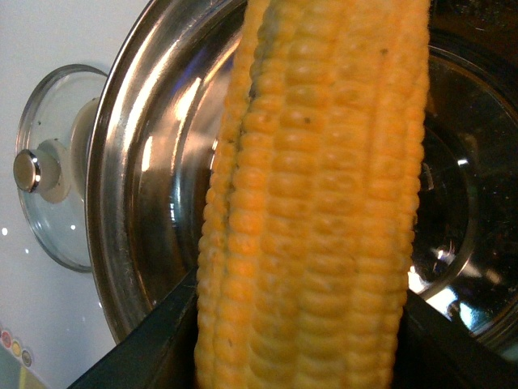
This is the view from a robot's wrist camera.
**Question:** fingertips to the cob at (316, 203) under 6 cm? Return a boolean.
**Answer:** True

